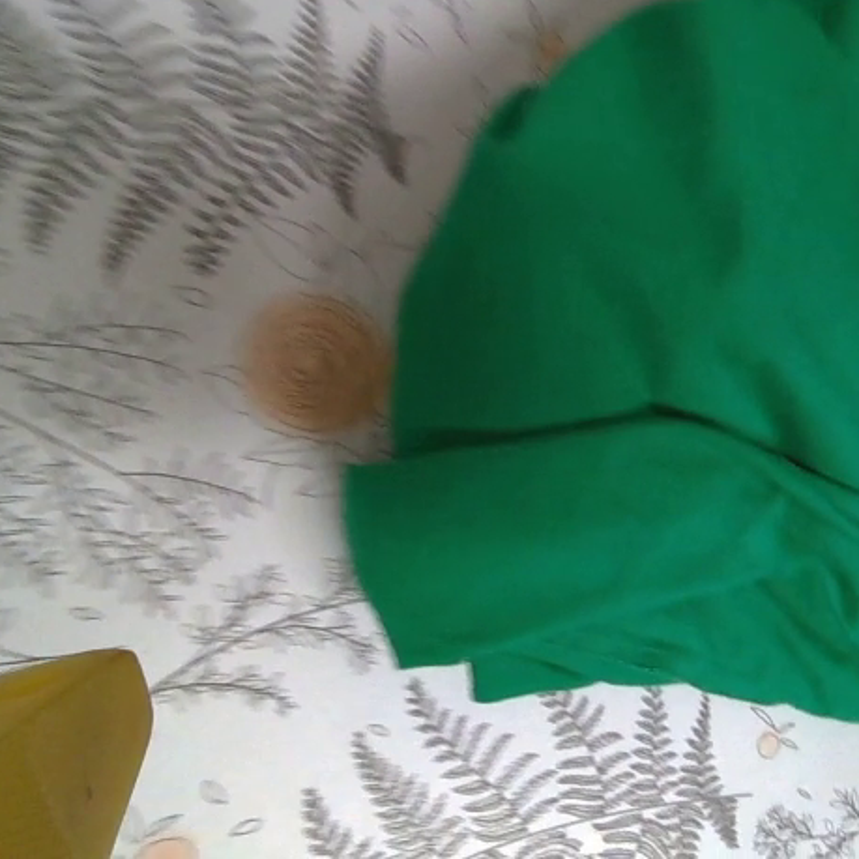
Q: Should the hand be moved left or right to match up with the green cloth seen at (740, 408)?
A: Hmm, right.
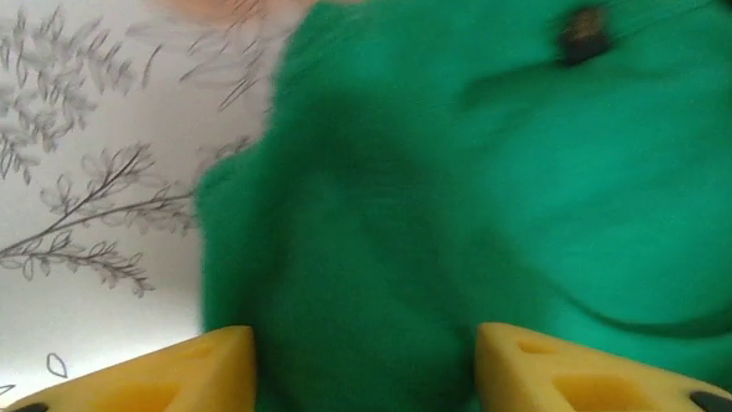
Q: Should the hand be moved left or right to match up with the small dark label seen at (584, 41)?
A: Hmm, right.
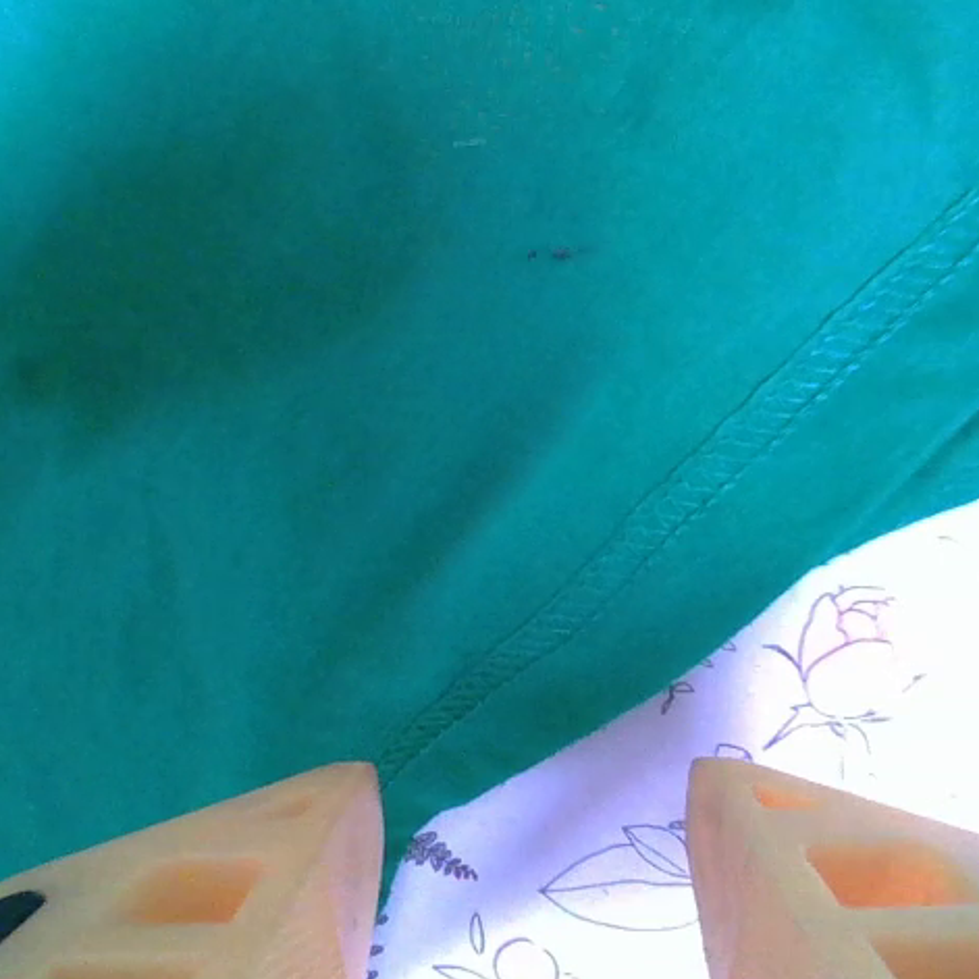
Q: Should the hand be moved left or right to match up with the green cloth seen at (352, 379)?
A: Hmm, left.
